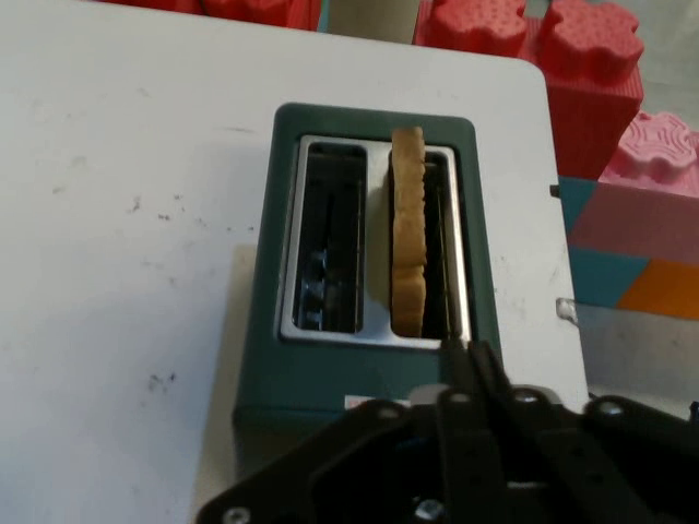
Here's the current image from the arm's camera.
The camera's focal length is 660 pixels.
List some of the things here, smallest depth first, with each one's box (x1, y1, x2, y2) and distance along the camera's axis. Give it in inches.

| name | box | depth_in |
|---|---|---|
| bread slice | [391, 128, 426, 337] | 12.5 |
| pink toy block | [429, 0, 526, 56] | 32.5 |
| red toy block | [414, 0, 643, 180] | 32.8 |
| pink toy block | [538, 0, 643, 84] | 32.9 |
| pink toy block | [600, 111, 699, 198] | 38.1 |
| pink toy block | [568, 183, 699, 266] | 40.6 |

